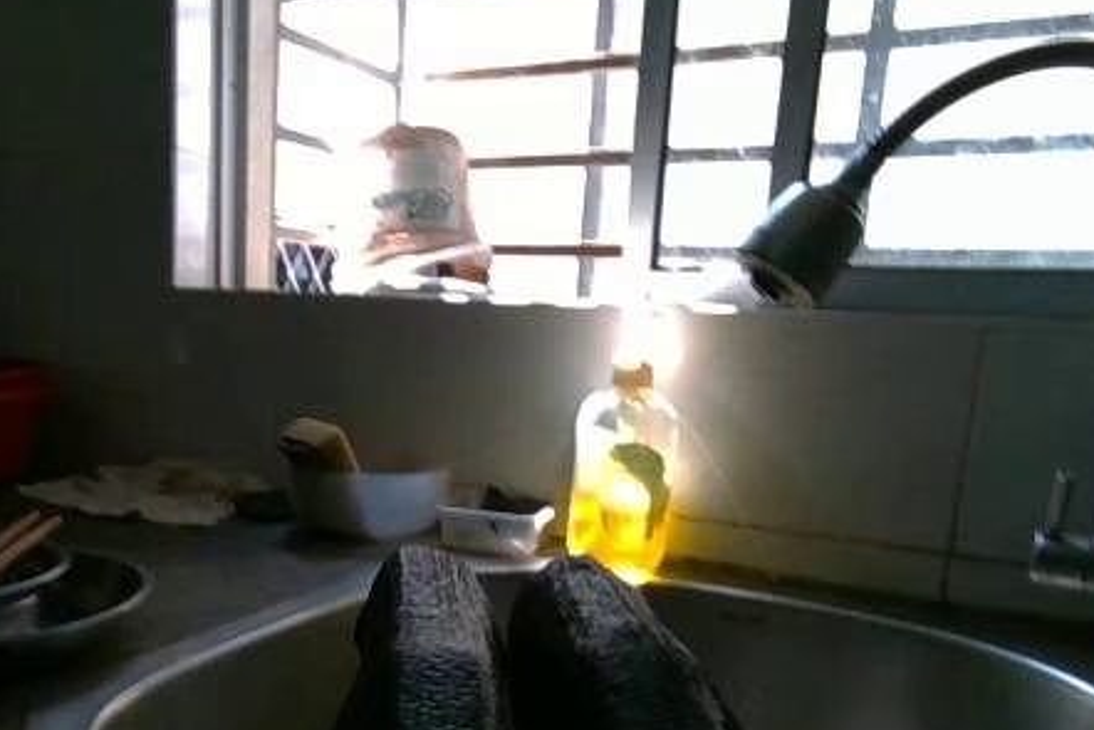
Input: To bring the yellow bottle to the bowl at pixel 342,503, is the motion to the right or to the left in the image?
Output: left
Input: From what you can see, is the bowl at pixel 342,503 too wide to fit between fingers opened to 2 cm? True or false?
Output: true
